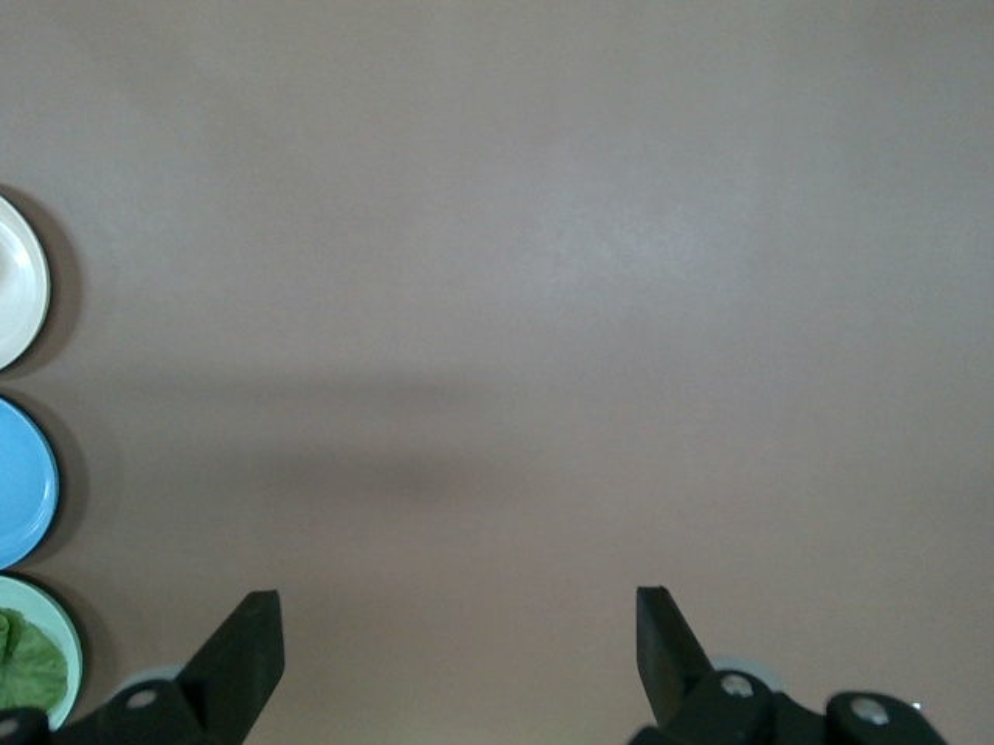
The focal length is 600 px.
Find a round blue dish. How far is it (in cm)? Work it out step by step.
Location: (28, 472)
Edges: (29, 416), (29, 553)
Size in the image = 553 − 416 = 137 px
Real size ≈ 14.3 cm
Distance from the camera = focal length × real size / size in the image = 600 × 14.3 / 137 = 62.6 cm
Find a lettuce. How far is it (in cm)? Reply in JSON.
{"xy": [33, 663], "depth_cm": 62.2}
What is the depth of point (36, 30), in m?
0.556
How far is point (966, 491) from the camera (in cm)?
59.9
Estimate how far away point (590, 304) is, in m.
0.578
